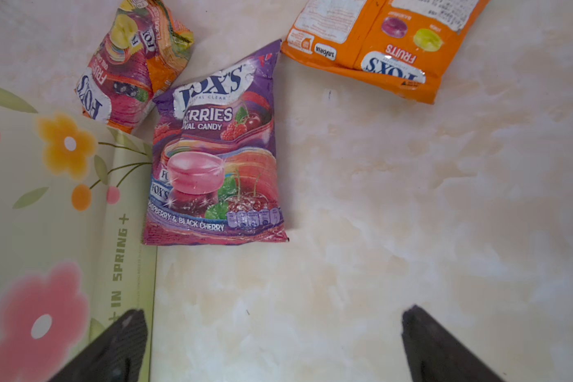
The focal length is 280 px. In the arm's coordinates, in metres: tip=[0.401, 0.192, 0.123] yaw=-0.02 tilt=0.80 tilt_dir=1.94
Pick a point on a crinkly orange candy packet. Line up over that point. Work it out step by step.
Crinkly orange candy packet: at (382, 26)
Where the gripper would land: (330, 285)
Offset right in the image ≈ 0.049 m
Offset up in the image ≈ 0.164 m
Image right, in the arm's axes = (cos(yaw), sin(yaw)) = (cos(-0.02), sin(-0.02)) = (1.000, -0.020)
Image up, in the arm's axes = (-sin(yaw), cos(yaw)) = (0.020, 1.000)
Move = offset right * image right + offset up * image up = 0.049 * (1.000, -0.020) + 0.164 * (0.020, 1.000) = (0.052, 0.163) m
Goal = tip + move = (0.401, 0.192) + (0.052, 0.163) = (0.453, 0.355) m
Distance to move = sqrt(0.052^2 + 0.163^2) = 0.171 m
Lined up already (within 0.02 m)? 0.171 >= 0.02, so no
